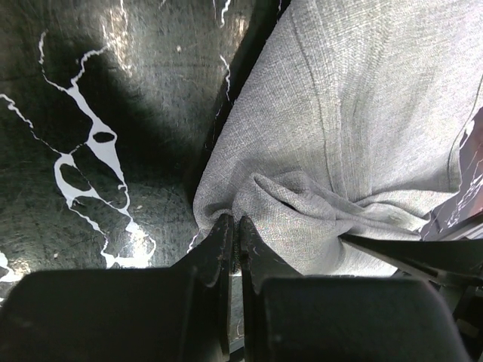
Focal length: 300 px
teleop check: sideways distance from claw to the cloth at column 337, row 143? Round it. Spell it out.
six centimetres to the right
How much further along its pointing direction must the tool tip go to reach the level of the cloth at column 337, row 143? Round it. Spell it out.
six centimetres
